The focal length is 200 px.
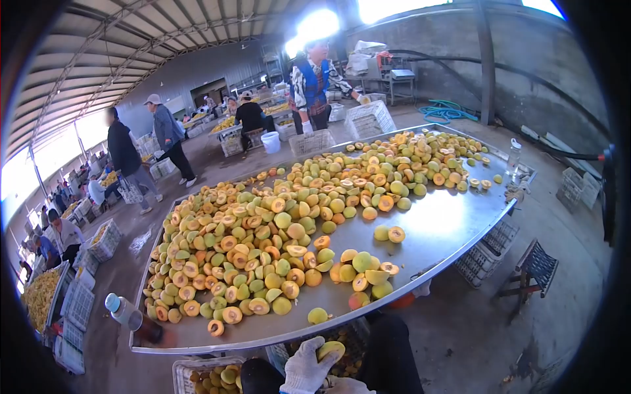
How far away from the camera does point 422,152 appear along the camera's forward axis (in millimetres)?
965

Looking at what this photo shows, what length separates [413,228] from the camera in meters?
0.715

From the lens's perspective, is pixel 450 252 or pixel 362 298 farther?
pixel 450 252

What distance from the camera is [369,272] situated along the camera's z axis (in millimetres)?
527

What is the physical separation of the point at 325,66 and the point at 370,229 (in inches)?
54.92

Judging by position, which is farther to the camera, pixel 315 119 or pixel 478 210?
pixel 315 119

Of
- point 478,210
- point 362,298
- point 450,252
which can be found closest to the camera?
point 362,298

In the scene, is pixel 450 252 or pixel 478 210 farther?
pixel 478 210

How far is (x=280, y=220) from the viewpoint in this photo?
0.795 m

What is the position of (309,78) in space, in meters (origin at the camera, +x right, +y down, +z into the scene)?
(0.001, -0.965, 1.462)

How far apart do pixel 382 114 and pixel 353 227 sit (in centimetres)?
133.1

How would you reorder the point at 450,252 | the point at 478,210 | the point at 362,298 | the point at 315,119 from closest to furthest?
the point at 362,298 < the point at 450,252 < the point at 478,210 < the point at 315,119

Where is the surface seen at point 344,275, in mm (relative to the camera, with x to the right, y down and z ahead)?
(107, 242, 572)

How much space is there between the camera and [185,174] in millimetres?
2670

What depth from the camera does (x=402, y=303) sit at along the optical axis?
28.27 inches

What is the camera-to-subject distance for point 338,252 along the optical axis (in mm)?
688

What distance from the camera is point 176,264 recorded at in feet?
2.130

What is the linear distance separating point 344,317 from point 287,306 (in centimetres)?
18.0

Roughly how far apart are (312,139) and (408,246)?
1297 mm

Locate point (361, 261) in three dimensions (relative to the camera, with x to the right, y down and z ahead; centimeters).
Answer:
(15.4, 19.5, 56.1)

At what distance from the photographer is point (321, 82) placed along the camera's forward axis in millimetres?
1529

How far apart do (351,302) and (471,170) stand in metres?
1.009

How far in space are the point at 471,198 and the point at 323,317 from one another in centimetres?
86.3
